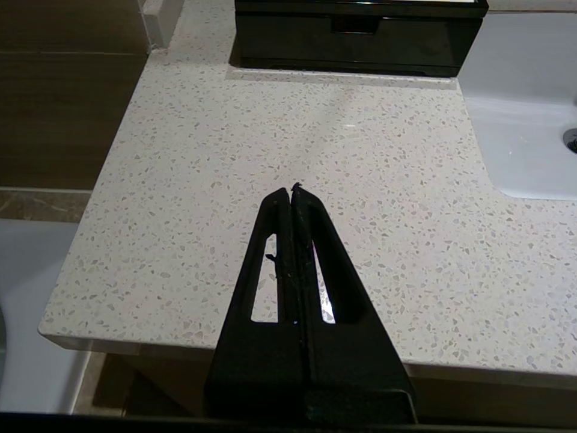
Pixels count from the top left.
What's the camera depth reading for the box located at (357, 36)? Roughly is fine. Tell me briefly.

Estimated at 36 centimetres.

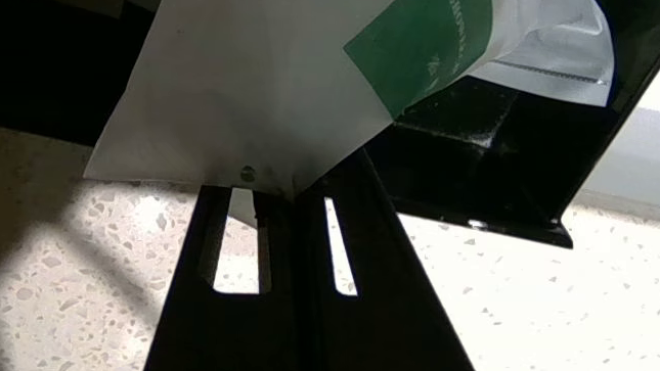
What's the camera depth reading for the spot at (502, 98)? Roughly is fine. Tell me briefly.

Estimated at 22 centimetres.

